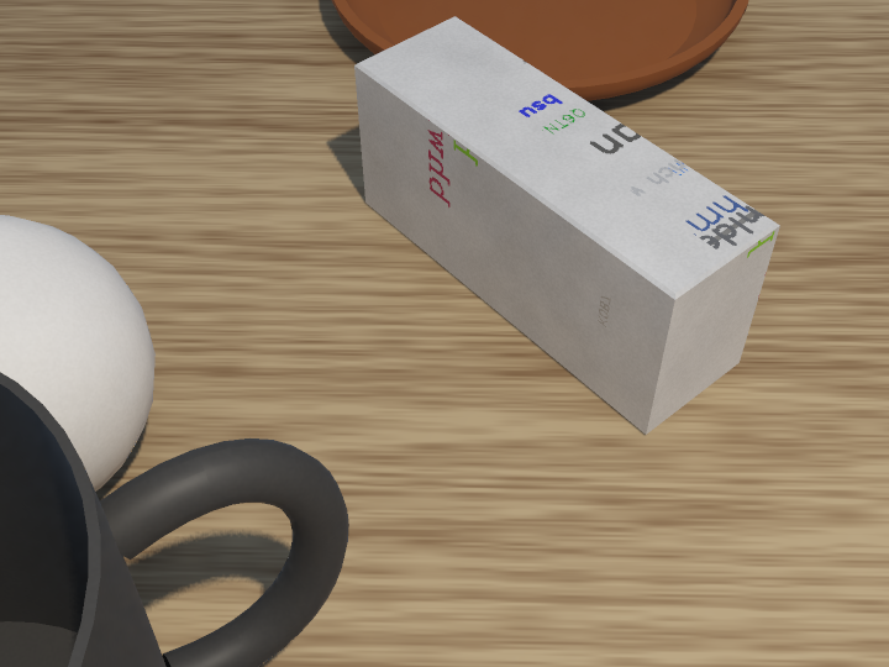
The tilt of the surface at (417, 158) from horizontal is 90°.
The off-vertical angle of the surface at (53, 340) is 40°.
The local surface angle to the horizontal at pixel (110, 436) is 90°.
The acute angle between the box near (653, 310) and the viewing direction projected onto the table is 40°.
